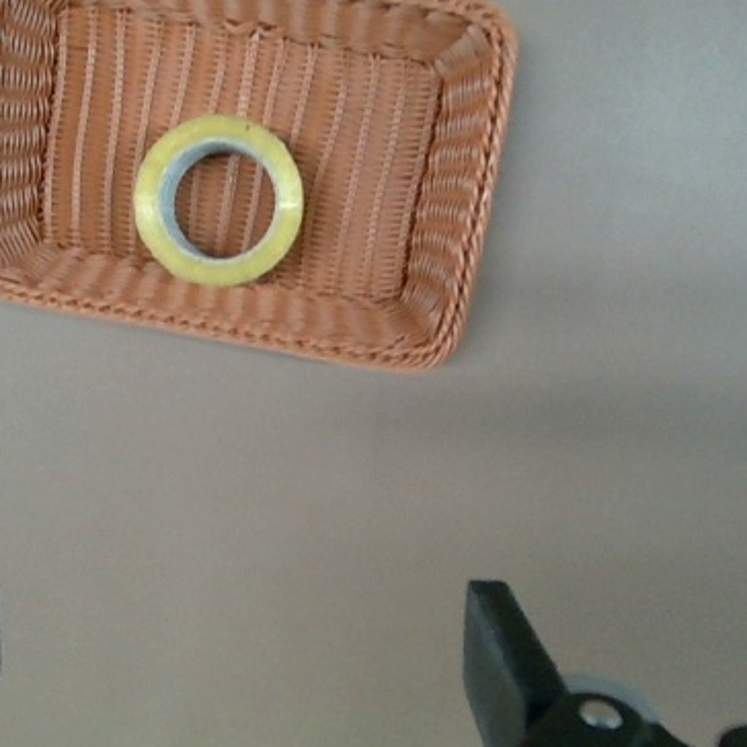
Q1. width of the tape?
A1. 11.2 centimetres

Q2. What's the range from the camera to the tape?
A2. 52.3 centimetres

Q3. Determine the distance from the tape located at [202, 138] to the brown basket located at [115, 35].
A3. 11.2 centimetres

